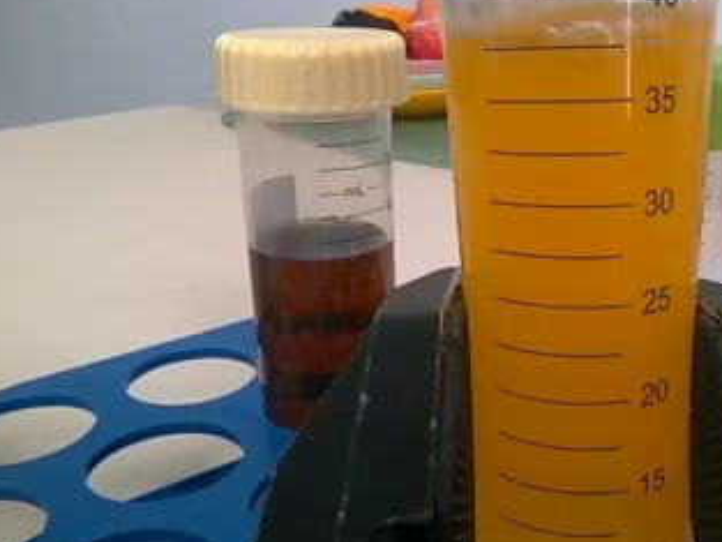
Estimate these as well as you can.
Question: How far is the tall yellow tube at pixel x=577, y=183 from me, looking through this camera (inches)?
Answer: 3.1 inches

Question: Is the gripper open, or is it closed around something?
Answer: It is closed around a clear tube of orange-yellow liquid.

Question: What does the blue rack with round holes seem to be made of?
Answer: Plastic

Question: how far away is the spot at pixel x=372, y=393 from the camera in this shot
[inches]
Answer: 3.0 inches

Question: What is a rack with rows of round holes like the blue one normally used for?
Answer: It is normally used to hold tubes upright.

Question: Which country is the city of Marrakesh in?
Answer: Marrakesh is in Morocco.

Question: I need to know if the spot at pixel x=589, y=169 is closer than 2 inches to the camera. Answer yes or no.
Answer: no

